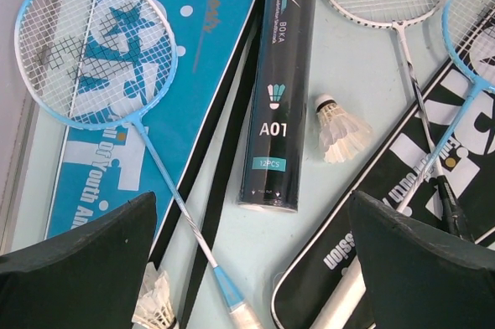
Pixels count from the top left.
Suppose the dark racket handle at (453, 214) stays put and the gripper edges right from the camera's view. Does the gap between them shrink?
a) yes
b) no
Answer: a
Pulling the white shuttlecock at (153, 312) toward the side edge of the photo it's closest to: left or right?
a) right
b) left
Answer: b
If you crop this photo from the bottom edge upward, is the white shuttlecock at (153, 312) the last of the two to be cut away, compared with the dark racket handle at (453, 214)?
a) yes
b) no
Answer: b
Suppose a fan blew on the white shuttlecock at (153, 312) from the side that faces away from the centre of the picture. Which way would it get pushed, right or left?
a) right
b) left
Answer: a
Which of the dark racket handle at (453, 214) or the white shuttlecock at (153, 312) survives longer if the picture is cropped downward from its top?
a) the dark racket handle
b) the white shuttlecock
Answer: b
